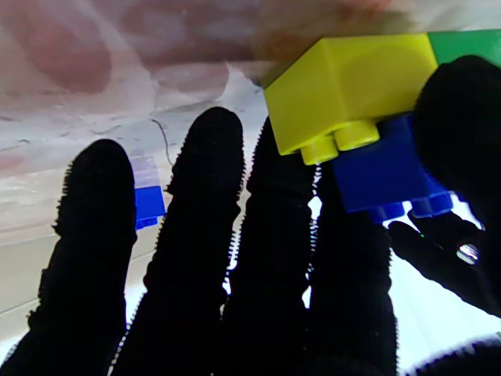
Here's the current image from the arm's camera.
<question>Estimate the actual length of the yellow brick located at column 353, row 83. Tell me briefly.</question>
<answer>Maybe 1.6 inches.</answer>
<question>Determine the physical width of the yellow brick located at column 353, row 83. Answer in a sentence.</question>
<answer>My estimate is 0.9 inches.</answer>
<question>How far off is the yellow brick located at column 353, row 83 from whoever took this picture? Answer in a sentence.</question>
<answer>I'd estimate 3.4 inches.</answer>
<question>What is the distance between the camera and the green brick located at column 486, row 44? Tell me briefly.</question>
<answer>About 4.0 inches.</answer>
<question>how far away is the small blue brick located at column 383, row 178 from the camera in this shot
Answer in a sentence.</question>
<answer>It's about 3.5 inches away.</answer>
